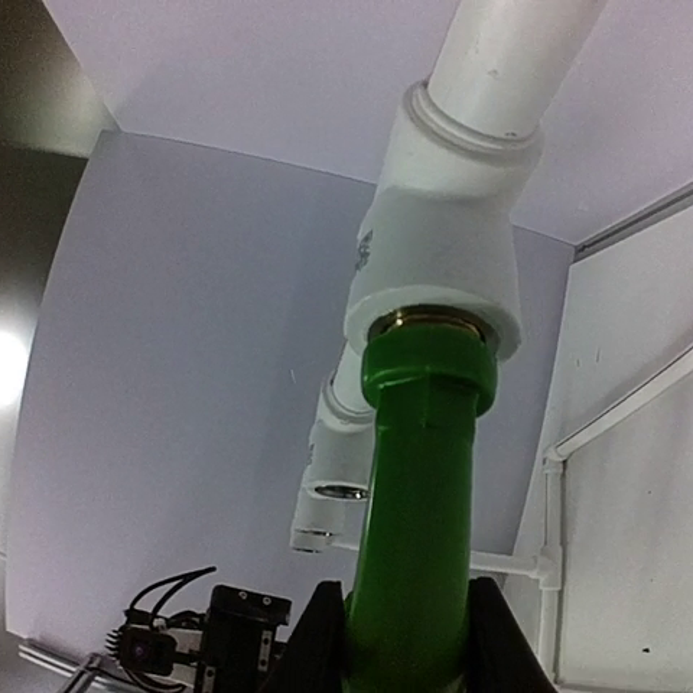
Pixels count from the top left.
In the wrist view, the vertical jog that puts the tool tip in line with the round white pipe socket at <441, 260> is 0.060 m up.
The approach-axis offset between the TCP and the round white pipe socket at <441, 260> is 0.031 m.
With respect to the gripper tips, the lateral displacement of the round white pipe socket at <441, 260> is 0.004 m to the right.
